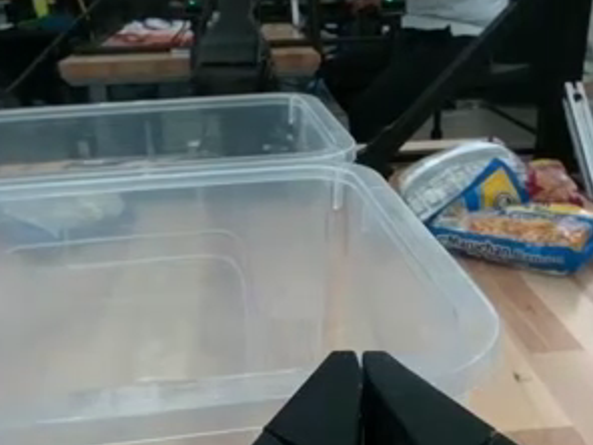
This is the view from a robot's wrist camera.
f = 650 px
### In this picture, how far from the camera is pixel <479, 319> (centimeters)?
19.3 cm

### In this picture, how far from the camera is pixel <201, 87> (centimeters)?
70.4 cm

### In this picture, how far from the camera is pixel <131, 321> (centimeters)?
34.4 cm

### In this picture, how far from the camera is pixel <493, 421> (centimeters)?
39.0 cm

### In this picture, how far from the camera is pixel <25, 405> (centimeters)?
16.3 cm

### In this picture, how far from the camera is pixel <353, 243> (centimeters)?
31.2 cm

